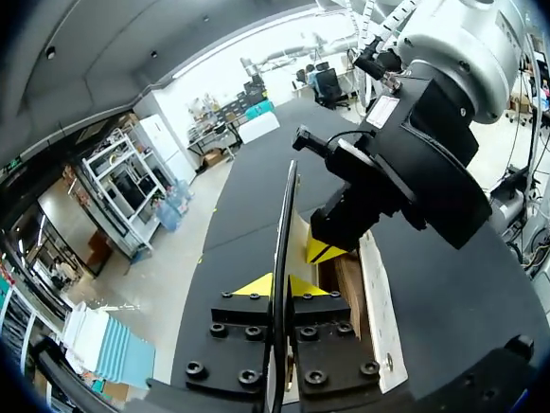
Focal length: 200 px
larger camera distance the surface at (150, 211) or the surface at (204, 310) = The surface at (150, 211).
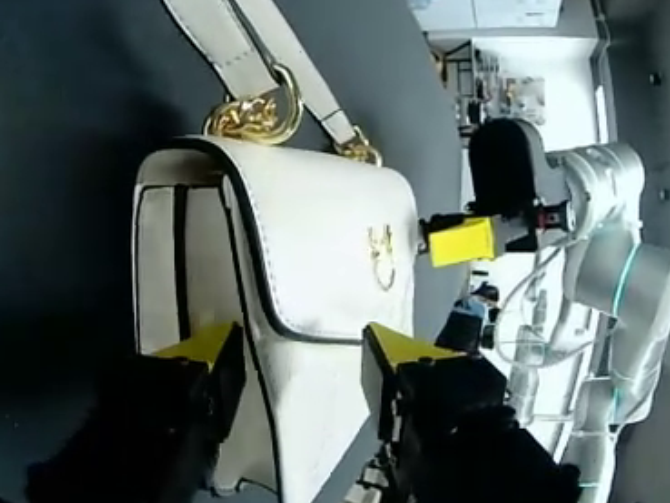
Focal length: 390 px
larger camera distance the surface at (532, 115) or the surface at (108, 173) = The surface at (532, 115).
